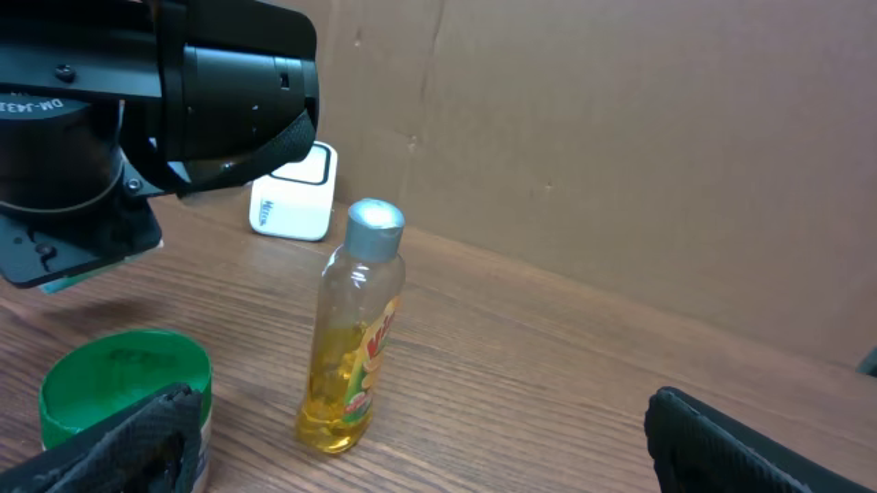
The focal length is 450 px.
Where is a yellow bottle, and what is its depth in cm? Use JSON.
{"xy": [363, 273], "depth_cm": 24.0}
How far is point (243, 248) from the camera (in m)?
0.481
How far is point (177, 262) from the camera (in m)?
0.428
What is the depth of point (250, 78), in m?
0.176
